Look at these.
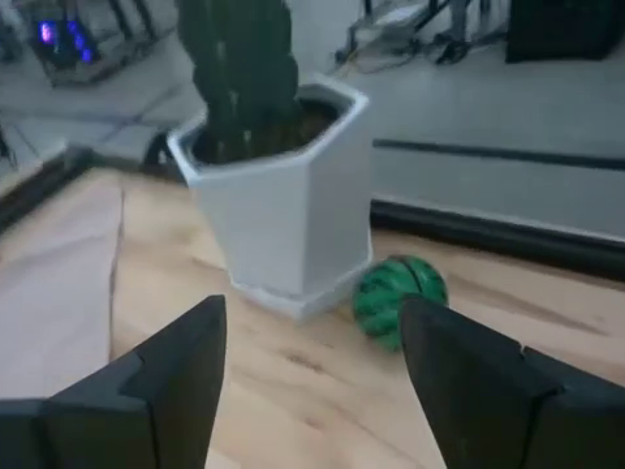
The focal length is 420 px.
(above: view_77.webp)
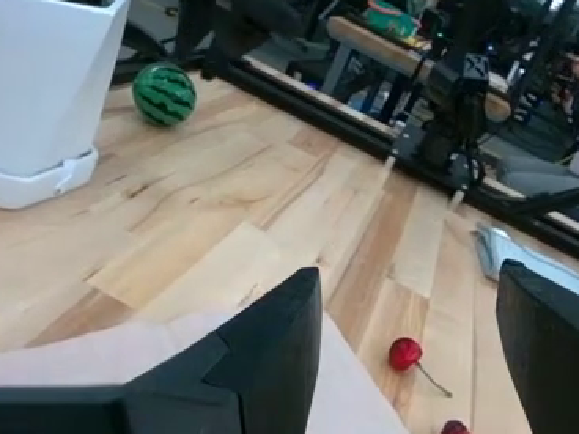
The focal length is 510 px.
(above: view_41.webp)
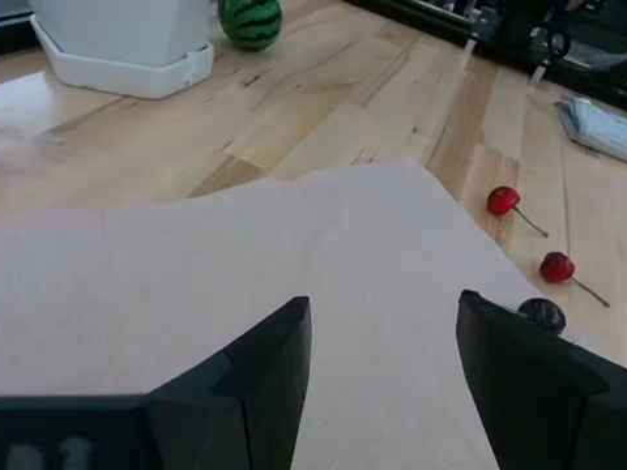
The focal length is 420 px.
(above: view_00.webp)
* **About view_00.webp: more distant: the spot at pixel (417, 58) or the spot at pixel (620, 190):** The spot at pixel (417, 58)
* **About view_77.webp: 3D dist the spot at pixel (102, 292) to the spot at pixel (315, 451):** 267 mm
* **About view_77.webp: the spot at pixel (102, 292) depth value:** 404 mm
